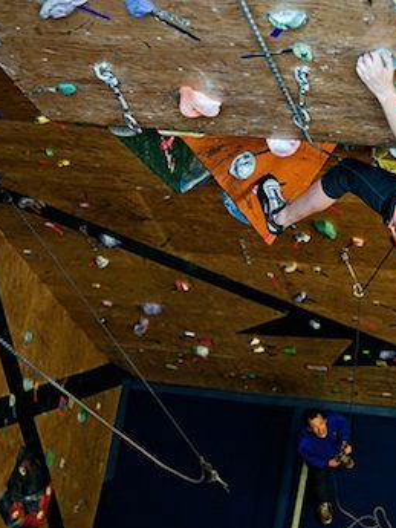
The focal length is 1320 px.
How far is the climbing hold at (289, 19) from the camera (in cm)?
318.9
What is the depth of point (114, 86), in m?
3.70
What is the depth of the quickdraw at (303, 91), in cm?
357.2
